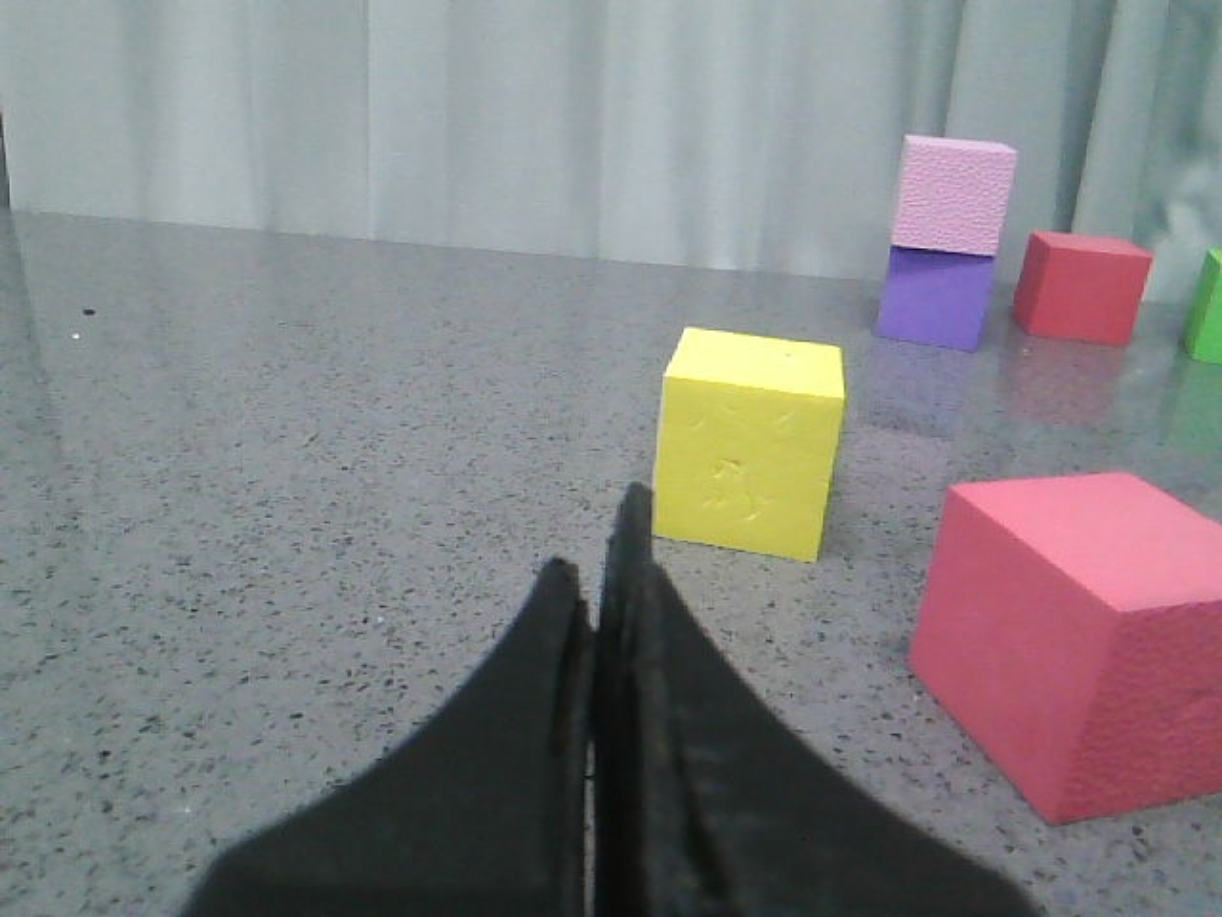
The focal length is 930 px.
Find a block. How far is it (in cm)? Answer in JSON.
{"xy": [1066, 640], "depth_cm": 21.3}
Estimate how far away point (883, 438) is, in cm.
43.6
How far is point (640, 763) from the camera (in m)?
0.081
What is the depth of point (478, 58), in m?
0.709
